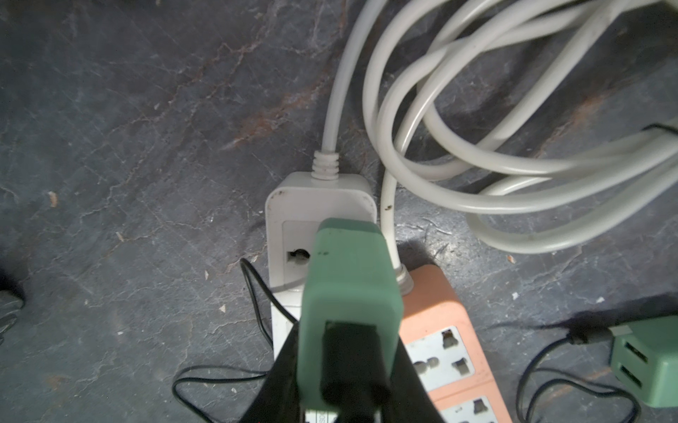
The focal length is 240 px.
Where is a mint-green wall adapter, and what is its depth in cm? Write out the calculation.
Location: (351, 293)
Edges: (302, 311), (400, 321)
Apparent size = sqrt((400 - 302)**2 + (321 - 311)**2) = 99 px
Actual size ~ 2.7 cm
Distance = focal length * actual size / apparent size = 240 * 2.7 / 99 = 6.5 cm
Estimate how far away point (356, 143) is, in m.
0.12
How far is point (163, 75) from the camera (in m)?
0.12
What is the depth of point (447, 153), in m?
0.12
